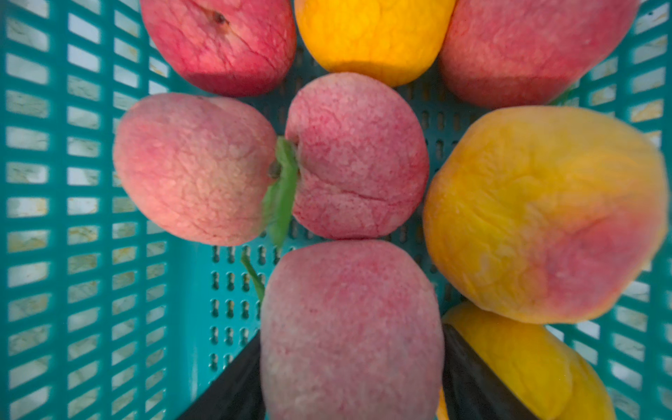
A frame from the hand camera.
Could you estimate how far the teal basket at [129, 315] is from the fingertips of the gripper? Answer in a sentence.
Right now, the teal basket at [129, 315] is 100 mm from the gripper tips.
